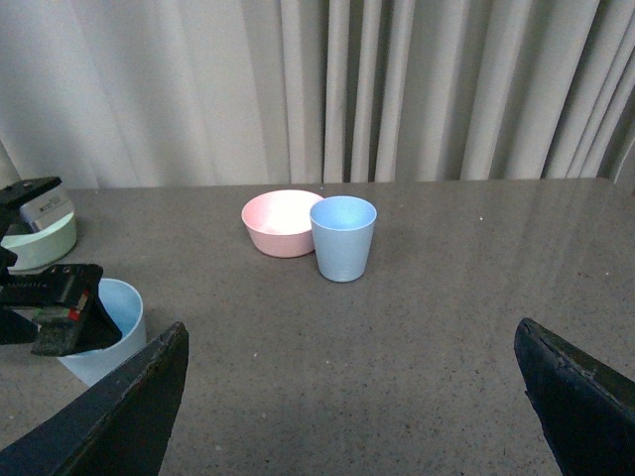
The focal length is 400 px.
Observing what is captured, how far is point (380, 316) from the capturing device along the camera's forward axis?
0.426 meters

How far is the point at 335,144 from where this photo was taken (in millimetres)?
663

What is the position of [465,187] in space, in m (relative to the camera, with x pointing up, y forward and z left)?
(0.097, 0.695, -0.261)

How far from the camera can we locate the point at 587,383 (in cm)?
7.5

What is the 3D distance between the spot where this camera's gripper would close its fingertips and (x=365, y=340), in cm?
31.0

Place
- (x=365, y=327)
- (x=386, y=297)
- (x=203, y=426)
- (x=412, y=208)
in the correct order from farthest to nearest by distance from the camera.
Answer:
(x=412, y=208), (x=386, y=297), (x=365, y=327), (x=203, y=426)

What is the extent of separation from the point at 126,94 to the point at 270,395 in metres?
0.538

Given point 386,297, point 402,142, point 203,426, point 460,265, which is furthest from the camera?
point 402,142

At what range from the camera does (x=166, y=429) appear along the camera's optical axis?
3.44 inches

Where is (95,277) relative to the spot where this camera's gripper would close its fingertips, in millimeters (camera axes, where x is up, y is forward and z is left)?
(-3, 193, 174)

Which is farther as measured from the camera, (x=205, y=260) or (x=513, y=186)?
(x=513, y=186)

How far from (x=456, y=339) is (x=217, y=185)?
1.599 ft

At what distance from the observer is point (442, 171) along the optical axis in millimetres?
723

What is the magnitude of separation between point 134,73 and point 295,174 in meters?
0.299

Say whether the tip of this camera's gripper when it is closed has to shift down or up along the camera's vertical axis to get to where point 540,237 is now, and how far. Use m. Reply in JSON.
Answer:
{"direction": "up", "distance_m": 0.030}

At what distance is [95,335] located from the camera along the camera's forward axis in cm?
30.6

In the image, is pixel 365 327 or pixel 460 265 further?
pixel 460 265

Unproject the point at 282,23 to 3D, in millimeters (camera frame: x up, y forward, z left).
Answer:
(310, 554, 50)

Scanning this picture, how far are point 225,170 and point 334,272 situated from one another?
1.136ft

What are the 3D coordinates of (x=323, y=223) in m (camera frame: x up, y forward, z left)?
(0.023, 0.482, -0.007)

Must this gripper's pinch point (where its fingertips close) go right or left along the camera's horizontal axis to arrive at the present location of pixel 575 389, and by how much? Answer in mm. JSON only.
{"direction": "right", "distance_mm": 44}

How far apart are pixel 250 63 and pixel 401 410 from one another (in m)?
0.517

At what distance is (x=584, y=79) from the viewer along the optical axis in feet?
1.948

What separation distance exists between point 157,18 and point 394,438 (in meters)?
0.622

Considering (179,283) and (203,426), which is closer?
(203,426)

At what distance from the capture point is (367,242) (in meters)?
0.448

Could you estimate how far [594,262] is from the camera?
503mm
